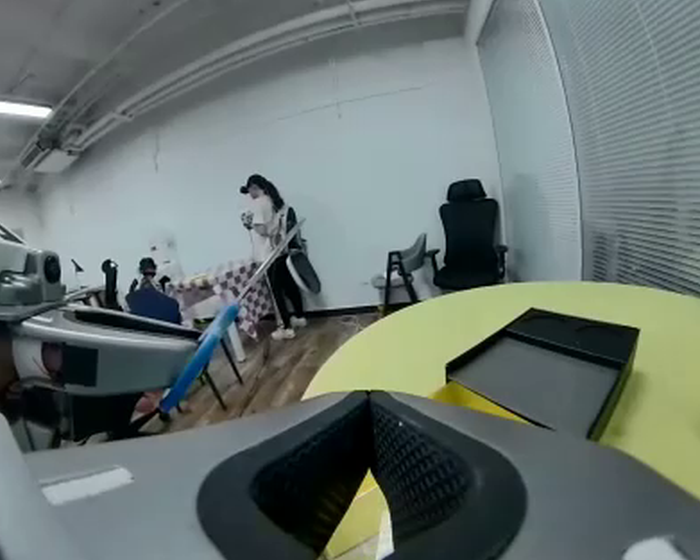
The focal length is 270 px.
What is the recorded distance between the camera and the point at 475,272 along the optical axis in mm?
2050

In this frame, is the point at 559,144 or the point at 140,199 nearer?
the point at 559,144

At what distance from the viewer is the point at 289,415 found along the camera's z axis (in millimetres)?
89

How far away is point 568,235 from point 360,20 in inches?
90.41

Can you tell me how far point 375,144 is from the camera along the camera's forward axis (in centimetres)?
236.0

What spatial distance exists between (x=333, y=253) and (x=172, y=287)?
4.992 feet

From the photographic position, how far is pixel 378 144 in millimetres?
2353

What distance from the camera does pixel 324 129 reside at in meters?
2.425

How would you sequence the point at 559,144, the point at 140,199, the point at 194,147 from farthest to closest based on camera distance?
the point at 140,199
the point at 194,147
the point at 559,144

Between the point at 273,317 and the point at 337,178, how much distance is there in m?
1.662

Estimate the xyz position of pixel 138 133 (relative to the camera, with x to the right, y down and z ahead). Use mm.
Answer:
(-2956, -1929, 2903)

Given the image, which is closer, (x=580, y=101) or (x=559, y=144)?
(x=580, y=101)

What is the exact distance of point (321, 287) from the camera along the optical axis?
2.867 m

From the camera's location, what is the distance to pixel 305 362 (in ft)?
6.784

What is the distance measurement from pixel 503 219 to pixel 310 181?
6.139 ft

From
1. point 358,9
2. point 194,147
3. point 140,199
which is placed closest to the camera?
point 358,9

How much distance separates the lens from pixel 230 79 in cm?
247.1

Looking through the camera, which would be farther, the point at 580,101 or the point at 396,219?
the point at 396,219

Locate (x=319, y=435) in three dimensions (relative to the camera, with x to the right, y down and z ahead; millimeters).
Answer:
(-10, 49, 80)

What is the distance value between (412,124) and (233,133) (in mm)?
1940

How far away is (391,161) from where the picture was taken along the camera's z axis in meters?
2.373

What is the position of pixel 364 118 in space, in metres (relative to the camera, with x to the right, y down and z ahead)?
(0.120, -1.540, 2.314)

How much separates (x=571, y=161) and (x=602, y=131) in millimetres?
259
